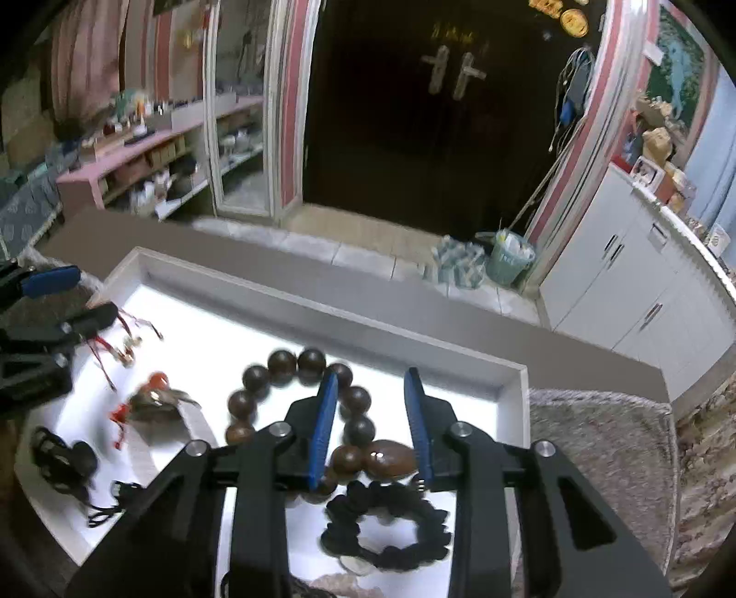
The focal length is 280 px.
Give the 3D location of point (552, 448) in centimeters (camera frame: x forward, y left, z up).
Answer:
(6.1, -5.3, -4.2)

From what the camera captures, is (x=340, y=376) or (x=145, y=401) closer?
(x=145, y=401)

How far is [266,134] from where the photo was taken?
45.02 inches

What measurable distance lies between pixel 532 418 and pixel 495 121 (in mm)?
1501

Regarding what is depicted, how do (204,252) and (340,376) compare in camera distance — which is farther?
(204,252)

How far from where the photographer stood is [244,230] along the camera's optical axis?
1.493 metres

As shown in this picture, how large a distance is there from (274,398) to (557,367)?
25.5 centimetres

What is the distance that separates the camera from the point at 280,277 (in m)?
0.245

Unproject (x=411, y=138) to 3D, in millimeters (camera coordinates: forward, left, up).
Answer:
(1338, -234, 885)

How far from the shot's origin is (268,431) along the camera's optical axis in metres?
0.073

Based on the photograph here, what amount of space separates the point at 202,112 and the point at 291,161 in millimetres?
610

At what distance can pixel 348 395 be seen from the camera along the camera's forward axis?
164 millimetres

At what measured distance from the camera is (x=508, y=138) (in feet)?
3.890

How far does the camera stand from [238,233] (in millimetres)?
1463

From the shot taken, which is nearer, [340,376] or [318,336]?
[340,376]

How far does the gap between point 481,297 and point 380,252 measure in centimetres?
60.1

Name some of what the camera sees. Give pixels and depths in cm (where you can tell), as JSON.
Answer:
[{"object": "tray", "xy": [515, 382], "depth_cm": 17.5}, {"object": "black bracelet", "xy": [387, 529]}, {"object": "red bead", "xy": [158, 379], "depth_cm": 14.9}, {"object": "grey fuzzy mat", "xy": [598, 437]}]

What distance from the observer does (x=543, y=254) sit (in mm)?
1340
